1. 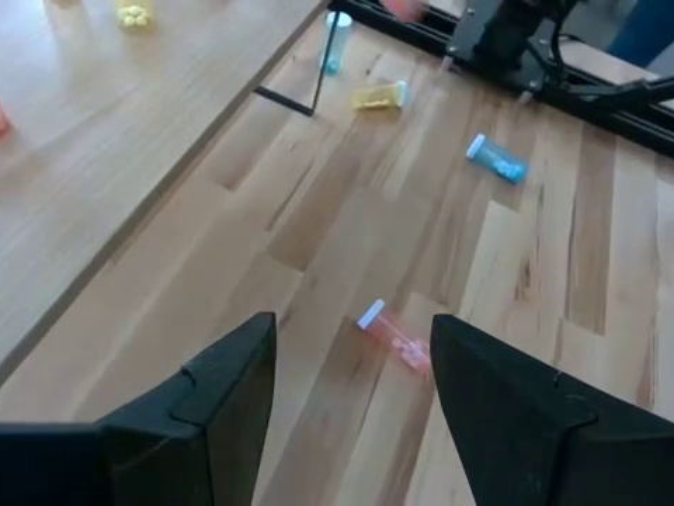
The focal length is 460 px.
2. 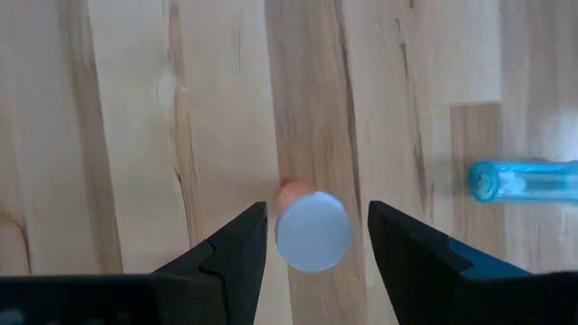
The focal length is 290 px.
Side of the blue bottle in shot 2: right.
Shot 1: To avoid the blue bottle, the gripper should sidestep left.
